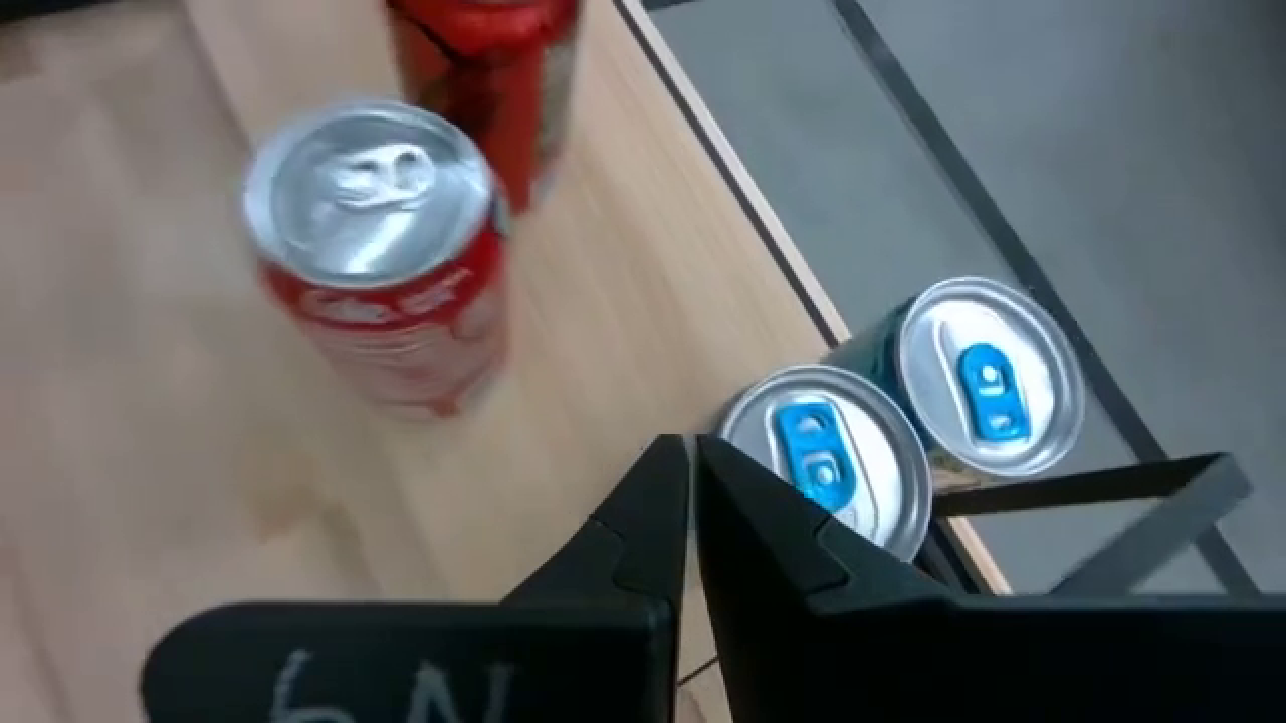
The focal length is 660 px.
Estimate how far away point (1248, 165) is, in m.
1.724
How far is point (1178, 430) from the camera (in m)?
1.408
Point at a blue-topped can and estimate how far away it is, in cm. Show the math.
Position in the image: (967, 354)
Opposite edges: (903, 306), (1062, 456)
Apparent size = sqrt((1062 - 903)^2 + (456 - 306)^2) = 219 px
Real size ≈ 5.3 cm
Depth = focal length * real size / apparent size = 660 * 5.3 / 219 = 16.0 cm
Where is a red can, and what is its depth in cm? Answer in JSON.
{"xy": [485, 49], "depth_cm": 19.5}
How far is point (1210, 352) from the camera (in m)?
1.495
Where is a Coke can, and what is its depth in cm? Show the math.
Position in the image: (372, 201)
Opposite edges: (258, 259), (503, 259)
Apparent size = 503 - 258 = 245 px
Real size ≈ 5.8 cm
Depth = focal length * real size / apparent size = 660 * 5.8 / 245 = 15.6 cm
